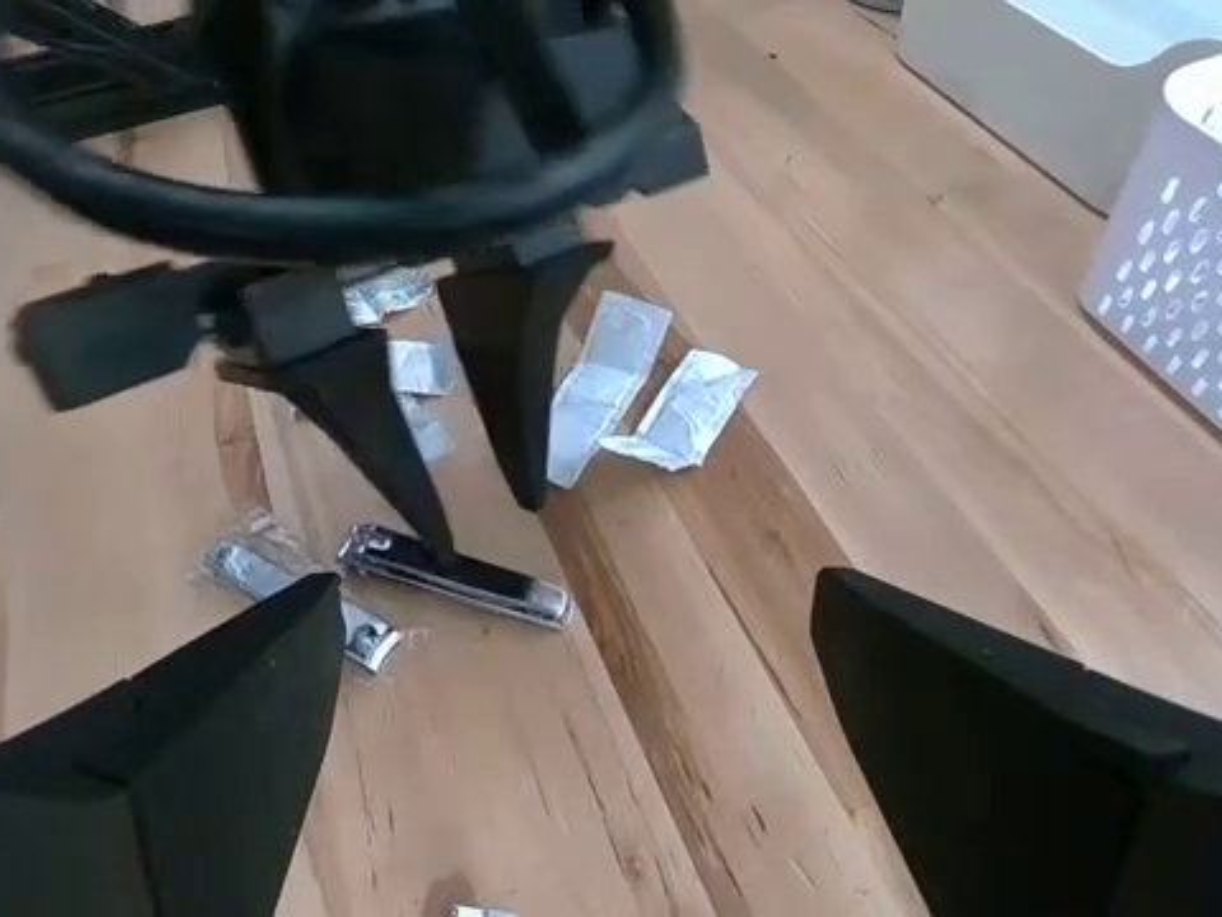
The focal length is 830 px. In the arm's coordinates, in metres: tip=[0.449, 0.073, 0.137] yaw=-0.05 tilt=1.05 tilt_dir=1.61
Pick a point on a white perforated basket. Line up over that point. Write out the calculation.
White perforated basket: at (1197, 291)
Spot straight below the gripper: (632, 864)
Gap right in the image ≈ 0.198 m
Gap up in the image ≈ 0.158 m
Image right, in the arm's axes = (cos(yaw), sin(yaw)) = (cos(-0.05), sin(-0.05)) = (0.999, -0.050)
Image up, in the arm's axes = (-sin(yaw), cos(yaw)) = (0.050, 0.999)
Move = gap right × image right + gap up × image up = 0.198 × (0.999, -0.050) + 0.158 × (0.050, 0.999) = (0.206, 0.148) m
New position = tip + move = (0.449, 0.073) + (0.206, 0.148) = (0.655, 0.221) m
Length of the move = √(0.206² + 0.148²) = 0.254 m
Lined up before moving (within 0.02 m)? 0.254 ≥ 0.02, so no
